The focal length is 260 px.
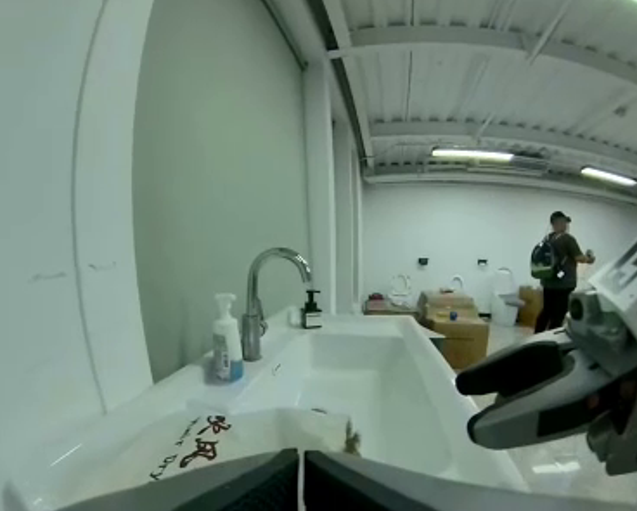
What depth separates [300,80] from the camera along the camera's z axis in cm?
197.5

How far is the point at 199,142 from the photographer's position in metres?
0.751

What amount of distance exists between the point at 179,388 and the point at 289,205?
4.343 ft

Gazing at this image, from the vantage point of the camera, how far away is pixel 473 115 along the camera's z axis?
321.1 cm

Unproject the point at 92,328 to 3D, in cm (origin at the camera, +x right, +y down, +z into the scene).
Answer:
(-29.2, 7.8, 26.0)

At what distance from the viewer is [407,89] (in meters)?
2.854

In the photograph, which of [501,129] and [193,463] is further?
[501,129]

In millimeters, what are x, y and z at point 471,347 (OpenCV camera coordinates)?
(1552, 846, 2308)

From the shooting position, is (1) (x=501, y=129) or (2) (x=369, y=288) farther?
(2) (x=369, y=288)

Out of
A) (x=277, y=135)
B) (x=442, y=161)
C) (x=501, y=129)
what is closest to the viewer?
(x=277, y=135)

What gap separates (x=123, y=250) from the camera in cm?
32.4

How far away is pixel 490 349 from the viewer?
9.467ft

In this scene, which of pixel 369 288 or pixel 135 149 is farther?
pixel 369 288

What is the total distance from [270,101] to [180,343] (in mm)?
1299

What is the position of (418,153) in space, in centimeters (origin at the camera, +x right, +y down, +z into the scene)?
(165.3, -175.7, 433.9)

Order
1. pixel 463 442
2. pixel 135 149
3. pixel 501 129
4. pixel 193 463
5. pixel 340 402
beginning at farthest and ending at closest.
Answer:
1. pixel 501 129
2. pixel 340 402
3. pixel 135 149
4. pixel 463 442
5. pixel 193 463

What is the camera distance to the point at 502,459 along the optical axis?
207 mm

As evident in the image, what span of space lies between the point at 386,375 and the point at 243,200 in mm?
817

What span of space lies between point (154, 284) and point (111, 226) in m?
0.274

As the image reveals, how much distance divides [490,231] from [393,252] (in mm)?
1776

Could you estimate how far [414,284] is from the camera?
14.925ft

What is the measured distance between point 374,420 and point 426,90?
3469 millimetres

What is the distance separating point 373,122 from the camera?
3665 millimetres
